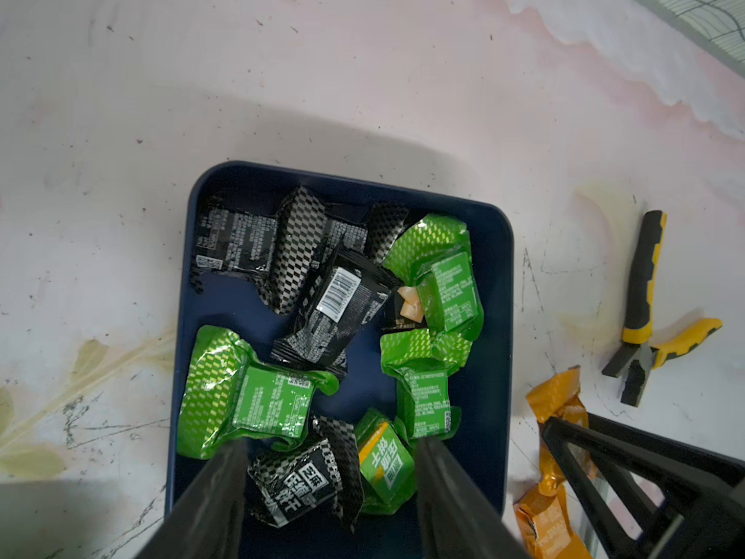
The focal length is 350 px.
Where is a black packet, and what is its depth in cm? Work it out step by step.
Position in the image: (353, 287)
Edge pixels: (304, 297), (357, 330)
Size in pixels = √((357 − 304)² + (330 − 297)²) = 62 px
Actual size ≈ 3.6 cm
Depth = focal length × actual size / size in pixels = 350 × 3.6 / 62 = 20.3 cm
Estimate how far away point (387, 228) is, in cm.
20.9
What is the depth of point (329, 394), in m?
0.208
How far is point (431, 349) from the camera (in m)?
0.228
